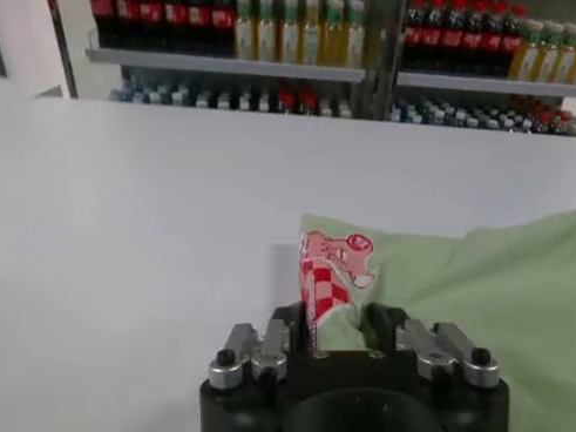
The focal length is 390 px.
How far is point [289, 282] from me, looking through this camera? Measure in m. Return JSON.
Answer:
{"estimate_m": 0.28}
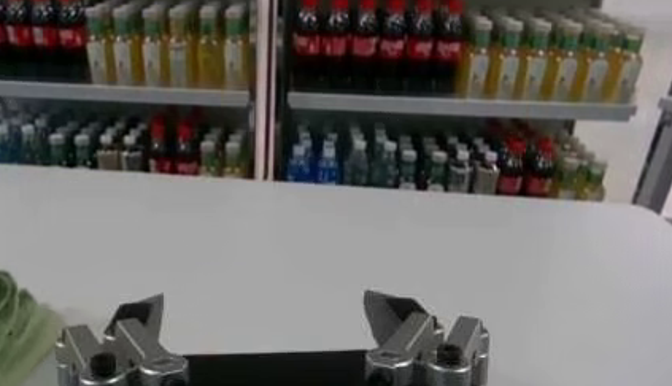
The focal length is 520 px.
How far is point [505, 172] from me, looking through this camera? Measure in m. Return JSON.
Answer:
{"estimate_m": 1.43}
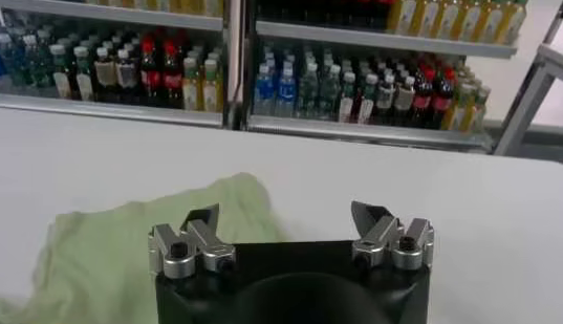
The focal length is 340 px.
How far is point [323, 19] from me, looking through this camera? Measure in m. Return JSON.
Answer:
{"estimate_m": 1.10}
